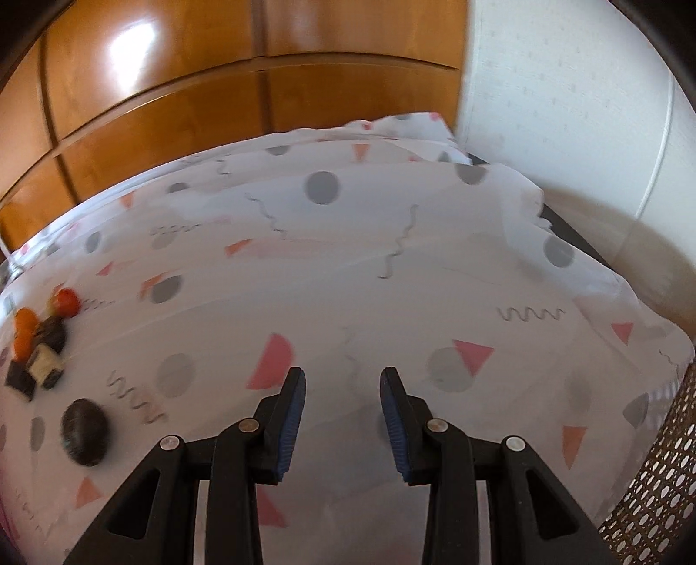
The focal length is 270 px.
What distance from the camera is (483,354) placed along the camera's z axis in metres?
0.145

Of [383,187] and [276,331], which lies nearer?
[276,331]

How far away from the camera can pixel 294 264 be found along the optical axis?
0.637 feet

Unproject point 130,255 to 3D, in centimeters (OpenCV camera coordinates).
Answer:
(-22.5, -5.1, 21.6)

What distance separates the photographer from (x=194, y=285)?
18.3cm

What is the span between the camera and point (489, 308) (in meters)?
0.166

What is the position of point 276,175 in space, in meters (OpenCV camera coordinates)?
(-0.063, -0.121, 0.228)

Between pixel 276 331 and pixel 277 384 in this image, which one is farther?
pixel 276 331

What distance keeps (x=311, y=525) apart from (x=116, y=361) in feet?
0.543

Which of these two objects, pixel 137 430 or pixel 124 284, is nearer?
pixel 137 430

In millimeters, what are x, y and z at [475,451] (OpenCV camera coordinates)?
(42, 46, 67)

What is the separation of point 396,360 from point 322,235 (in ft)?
0.399

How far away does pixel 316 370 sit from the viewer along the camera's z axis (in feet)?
0.465

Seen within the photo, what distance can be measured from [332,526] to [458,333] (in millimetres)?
129

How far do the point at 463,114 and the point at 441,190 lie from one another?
0.403 metres

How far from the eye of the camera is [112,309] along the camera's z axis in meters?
0.168

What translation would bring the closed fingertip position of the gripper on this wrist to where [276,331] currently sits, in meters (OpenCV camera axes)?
(-0.040, -0.019, 0.028)

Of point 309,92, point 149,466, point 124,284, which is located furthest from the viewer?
point 309,92

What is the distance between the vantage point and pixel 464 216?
0.210 meters

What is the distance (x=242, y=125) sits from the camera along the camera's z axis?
0.338 metres

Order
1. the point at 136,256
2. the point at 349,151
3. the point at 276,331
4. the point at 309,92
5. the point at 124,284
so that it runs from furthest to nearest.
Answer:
the point at 309,92 → the point at 349,151 → the point at 136,256 → the point at 124,284 → the point at 276,331

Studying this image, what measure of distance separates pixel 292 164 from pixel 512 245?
249 millimetres

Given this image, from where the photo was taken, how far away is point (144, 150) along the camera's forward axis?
11.41 inches

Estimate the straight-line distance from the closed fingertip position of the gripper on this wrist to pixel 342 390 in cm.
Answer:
1.0

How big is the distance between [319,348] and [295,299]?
4.0 centimetres

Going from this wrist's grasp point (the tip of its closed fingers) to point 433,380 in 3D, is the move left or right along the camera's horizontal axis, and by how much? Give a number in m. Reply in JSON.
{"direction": "right", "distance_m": 0.049}

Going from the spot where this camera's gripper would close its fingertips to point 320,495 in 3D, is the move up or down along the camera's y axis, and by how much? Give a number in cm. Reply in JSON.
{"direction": "down", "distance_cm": 5.0}
